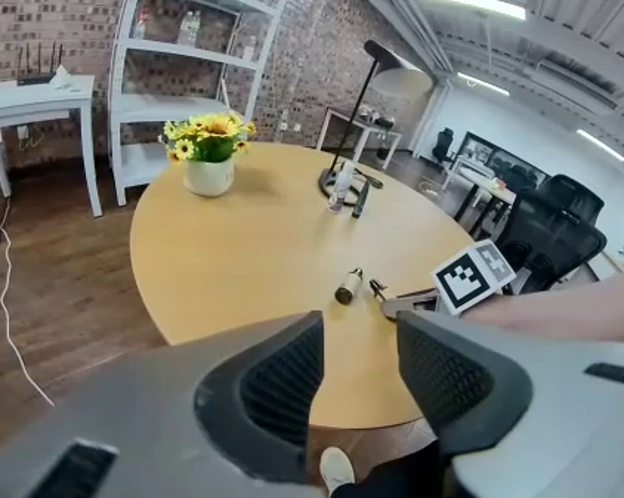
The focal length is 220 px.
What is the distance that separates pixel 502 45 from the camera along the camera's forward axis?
1.798 meters

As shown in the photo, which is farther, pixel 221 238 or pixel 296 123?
pixel 296 123

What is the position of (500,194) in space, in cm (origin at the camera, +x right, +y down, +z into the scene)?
(191.3, -48.2, 172.7)

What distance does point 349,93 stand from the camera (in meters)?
2.860

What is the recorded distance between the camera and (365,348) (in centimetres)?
33.1

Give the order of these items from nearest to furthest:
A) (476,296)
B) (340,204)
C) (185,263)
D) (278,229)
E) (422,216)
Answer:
(476,296) < (185,263) < (278,229) < (340,204) < (422,216)

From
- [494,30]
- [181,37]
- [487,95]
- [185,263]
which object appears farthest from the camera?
[487,95]

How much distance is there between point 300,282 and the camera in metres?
0.399

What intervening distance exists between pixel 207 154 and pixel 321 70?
2768 mm

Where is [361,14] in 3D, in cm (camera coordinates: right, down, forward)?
(49.8, -307.8, 188.7)

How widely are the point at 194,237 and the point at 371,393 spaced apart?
0.379 m

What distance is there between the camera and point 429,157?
4.849 meters

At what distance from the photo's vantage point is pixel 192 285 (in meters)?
0.338

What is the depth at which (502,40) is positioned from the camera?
1688mm

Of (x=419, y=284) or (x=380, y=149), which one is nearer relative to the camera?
(x=419, y=284)

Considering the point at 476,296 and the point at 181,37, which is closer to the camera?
the point at 476,296

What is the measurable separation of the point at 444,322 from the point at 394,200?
2.540 feet

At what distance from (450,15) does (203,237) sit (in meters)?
4.452

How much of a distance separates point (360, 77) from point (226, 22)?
2.202m

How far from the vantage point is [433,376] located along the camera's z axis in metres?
0.079

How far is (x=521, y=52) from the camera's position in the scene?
165.2 centimetres

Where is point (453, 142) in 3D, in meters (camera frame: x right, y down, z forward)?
(3.409, -2.521, 4.290)

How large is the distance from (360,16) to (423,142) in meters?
3.749
